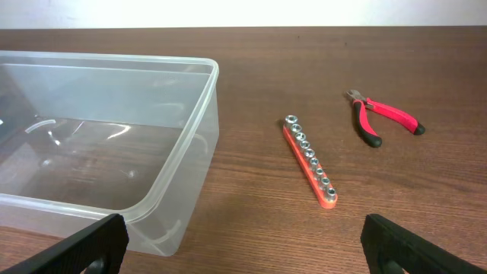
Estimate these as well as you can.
If each half of the frame held a separate inventory, which half's inventory, left or right, would be missing the container at (109, 116)? Answer in JSON.
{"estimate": "right"}

Answer true or false: in the wrist camera view, the gripper is to the right of the orange socket rail at (327, 205). Answer in JSON.
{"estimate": "false"}

If I crop the image to keep only what lies left of the gripper, will the orange socket rail at (327, 205) still be in the crop? Answer in JSON.
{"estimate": "no"}

